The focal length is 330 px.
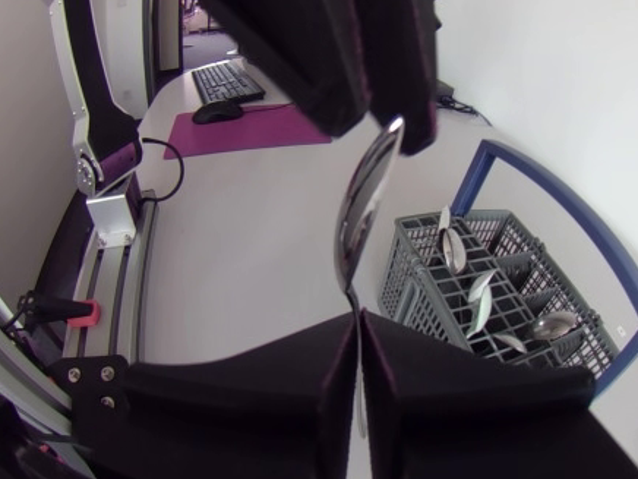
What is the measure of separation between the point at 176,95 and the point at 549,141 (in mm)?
1073

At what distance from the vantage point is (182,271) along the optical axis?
1.288 feet

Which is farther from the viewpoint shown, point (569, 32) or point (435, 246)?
point (569, 32)

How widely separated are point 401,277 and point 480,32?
0.97 meters

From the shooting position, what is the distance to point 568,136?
62.7 centimetres

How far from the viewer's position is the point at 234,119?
73.5cm

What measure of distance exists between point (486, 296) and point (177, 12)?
460.8cm

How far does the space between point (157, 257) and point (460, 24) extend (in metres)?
1.15

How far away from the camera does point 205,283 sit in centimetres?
38.3

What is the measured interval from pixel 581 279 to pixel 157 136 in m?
0.88

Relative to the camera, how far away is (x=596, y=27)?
0.45 meters

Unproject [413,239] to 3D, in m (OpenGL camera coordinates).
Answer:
(0.085, 0.000, -0.294)

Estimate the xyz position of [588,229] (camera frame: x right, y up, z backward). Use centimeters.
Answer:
(16.5, 0.5, -15.5)

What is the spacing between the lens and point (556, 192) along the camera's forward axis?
0.18m

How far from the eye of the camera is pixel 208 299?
1.199 feet

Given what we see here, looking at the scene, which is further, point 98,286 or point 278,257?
point 278,257

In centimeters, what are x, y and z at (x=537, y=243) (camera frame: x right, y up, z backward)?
(22.3, -0.6, -28.9)

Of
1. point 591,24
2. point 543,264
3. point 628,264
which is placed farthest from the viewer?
point 591,24

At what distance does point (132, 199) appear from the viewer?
1.236ft

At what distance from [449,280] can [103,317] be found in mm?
336

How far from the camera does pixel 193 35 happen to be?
14.988ft

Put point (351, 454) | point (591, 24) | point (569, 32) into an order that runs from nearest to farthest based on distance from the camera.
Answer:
point (351, 454), point (591, 24), point (569, 32)

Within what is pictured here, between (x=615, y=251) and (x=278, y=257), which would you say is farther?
(x=278, y=257)
